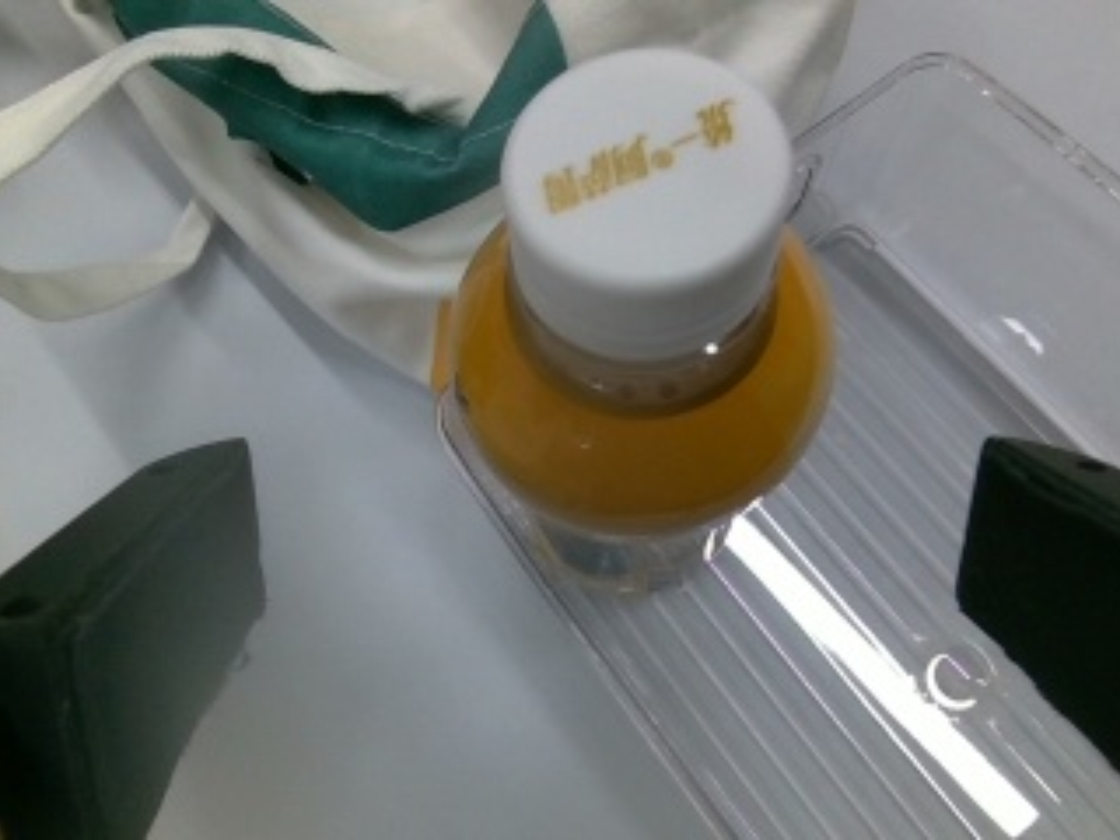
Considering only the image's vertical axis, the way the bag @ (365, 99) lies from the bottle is up.
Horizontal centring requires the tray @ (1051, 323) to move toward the left.
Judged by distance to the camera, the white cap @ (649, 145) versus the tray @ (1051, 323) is closer.
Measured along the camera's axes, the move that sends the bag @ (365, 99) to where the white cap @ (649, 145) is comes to 5 cm to the right, 5 cm down and 11 cm back.
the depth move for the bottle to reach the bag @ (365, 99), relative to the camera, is farther
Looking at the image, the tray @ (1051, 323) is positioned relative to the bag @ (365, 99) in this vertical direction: down.
